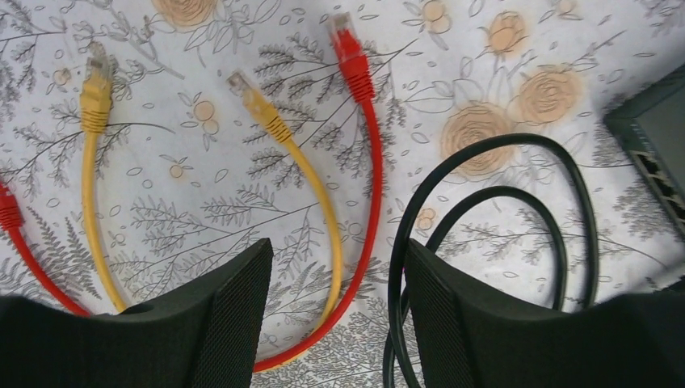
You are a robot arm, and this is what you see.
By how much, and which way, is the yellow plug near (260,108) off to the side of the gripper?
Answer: 4.0 centimetres left.
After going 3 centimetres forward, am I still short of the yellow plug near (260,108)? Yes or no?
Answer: Yes.
